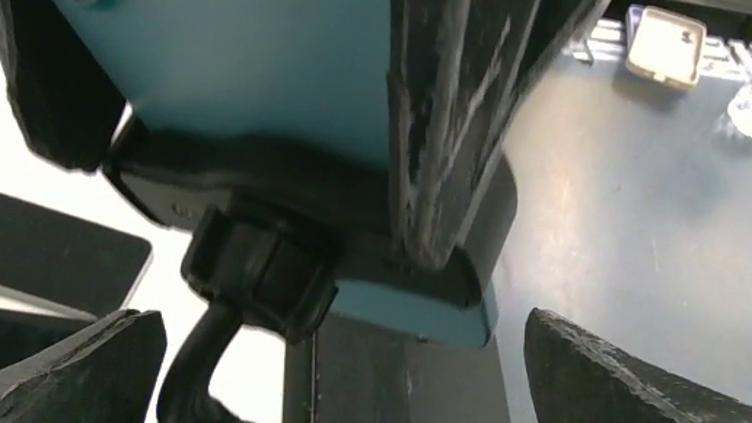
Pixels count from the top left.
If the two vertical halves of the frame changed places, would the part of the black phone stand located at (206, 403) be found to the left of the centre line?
no

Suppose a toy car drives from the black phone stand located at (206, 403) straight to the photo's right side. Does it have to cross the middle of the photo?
yes

